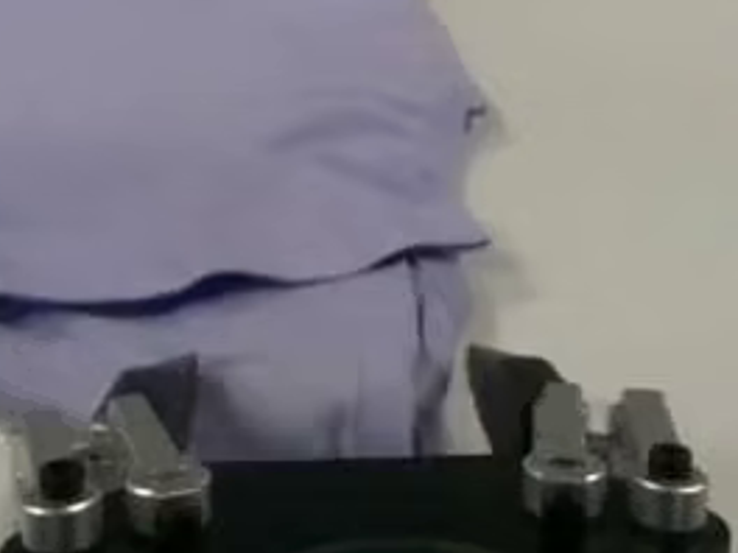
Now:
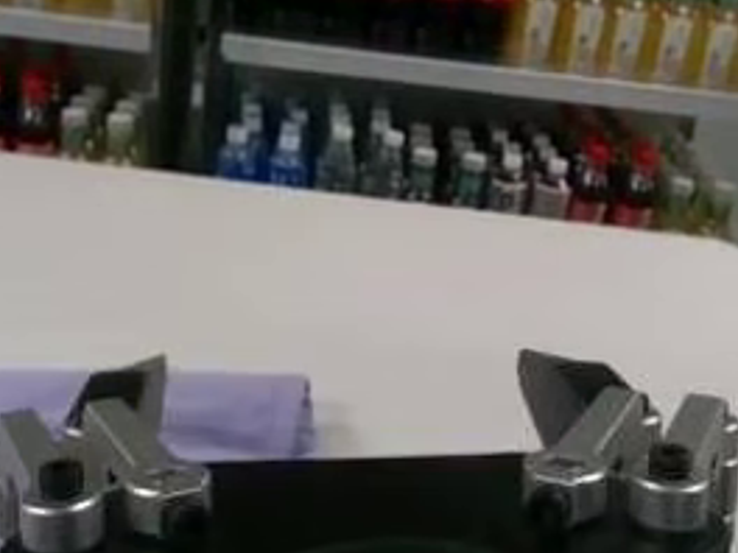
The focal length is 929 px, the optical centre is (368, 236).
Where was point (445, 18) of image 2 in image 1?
out of view
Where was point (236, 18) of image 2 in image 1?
out of view
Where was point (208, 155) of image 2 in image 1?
out of view
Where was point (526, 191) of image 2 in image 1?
out of view
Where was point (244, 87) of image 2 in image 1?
out of view
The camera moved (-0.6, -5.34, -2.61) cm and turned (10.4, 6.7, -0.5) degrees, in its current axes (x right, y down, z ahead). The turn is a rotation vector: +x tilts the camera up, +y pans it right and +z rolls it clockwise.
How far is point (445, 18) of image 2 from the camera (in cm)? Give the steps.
Match in image 1: out of view, so can't triangulate
Depth ≈ 143.7 cm
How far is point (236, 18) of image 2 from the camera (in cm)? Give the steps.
Match in image 1: out of view, so can't triangulate
Depth ≈ 141.0 cm
